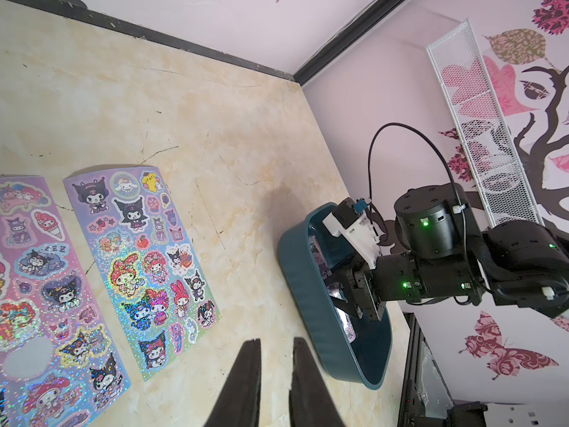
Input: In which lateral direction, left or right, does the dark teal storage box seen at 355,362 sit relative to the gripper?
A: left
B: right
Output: B
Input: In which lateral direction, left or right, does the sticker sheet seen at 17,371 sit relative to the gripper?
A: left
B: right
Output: A
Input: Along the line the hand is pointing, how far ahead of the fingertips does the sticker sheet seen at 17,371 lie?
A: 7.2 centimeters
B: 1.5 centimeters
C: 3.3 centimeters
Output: C
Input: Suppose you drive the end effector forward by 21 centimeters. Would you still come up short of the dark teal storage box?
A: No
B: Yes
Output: A
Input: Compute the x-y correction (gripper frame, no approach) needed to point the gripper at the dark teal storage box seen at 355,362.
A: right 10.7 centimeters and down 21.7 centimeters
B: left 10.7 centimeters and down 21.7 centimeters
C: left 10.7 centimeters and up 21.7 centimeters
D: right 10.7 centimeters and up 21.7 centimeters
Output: A
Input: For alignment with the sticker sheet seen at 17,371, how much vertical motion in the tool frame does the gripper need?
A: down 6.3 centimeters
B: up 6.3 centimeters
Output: A
